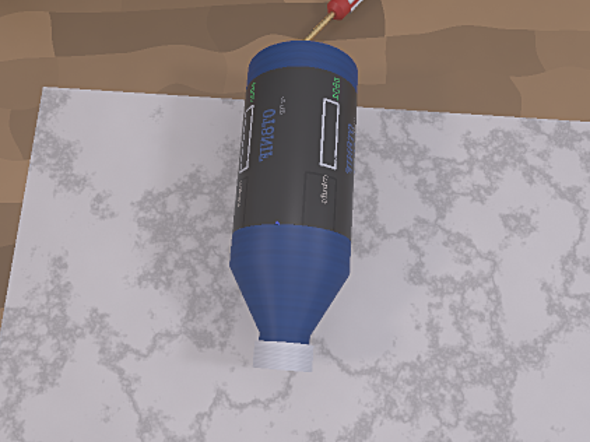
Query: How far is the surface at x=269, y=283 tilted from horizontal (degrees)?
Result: Around 38°.
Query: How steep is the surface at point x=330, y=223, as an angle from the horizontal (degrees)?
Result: Around 33°.
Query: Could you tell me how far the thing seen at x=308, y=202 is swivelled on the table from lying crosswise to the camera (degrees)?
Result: Around 86°.
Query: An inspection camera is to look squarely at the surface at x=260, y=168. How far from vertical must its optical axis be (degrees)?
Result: Around 38°.
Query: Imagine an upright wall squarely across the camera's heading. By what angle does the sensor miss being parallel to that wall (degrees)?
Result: Around 73°.
